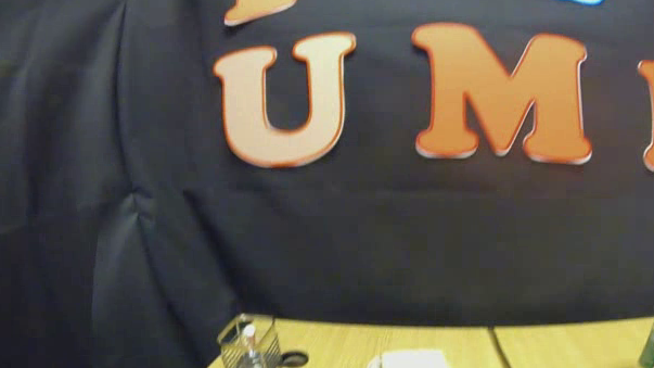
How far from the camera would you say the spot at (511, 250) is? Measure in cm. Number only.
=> 60.2
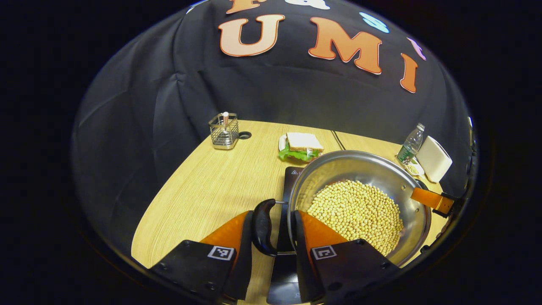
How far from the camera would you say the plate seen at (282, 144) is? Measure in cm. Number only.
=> 46.0
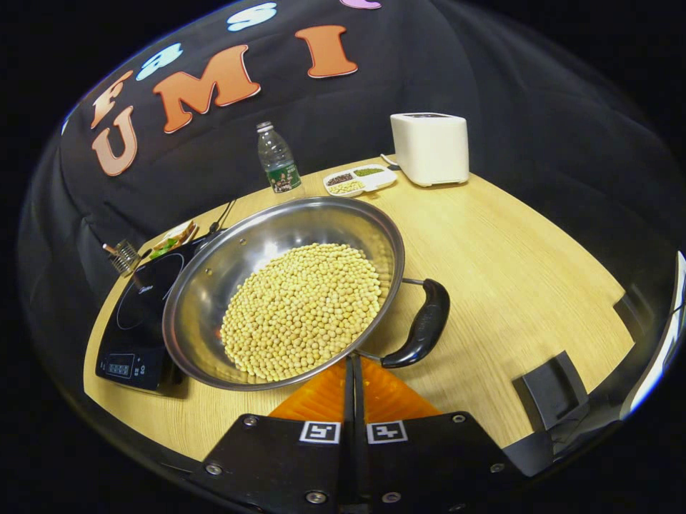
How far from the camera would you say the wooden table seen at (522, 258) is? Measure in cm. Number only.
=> 20.9
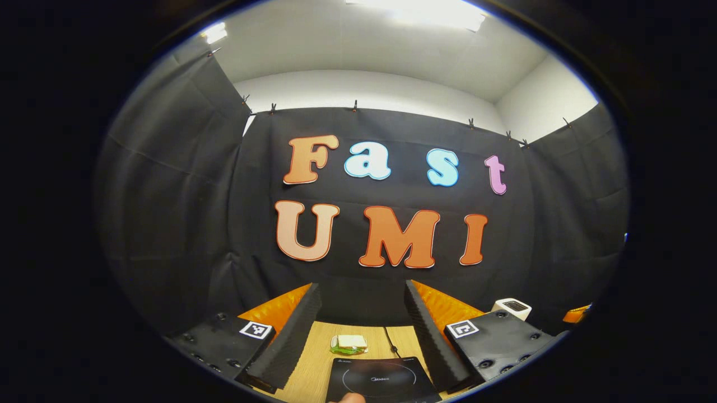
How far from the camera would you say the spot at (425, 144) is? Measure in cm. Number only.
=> 89.3
